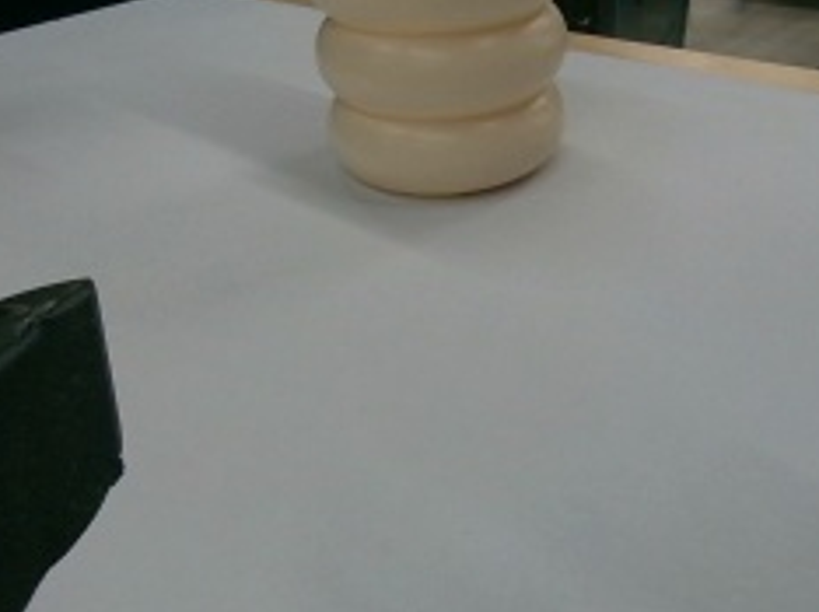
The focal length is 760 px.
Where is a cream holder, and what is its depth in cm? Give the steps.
Location: (446, 29)
Endpoints: (320, 47), (565, 47)
Apparent size = 565 - 320 = 245 px
True size ≈ 9.5 cm
Depth = focal length · true size / apparent size = 760 · 9.5 / 245 = 29.5 cm
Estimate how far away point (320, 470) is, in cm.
19.2
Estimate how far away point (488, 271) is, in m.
0.264
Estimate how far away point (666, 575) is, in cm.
16.1
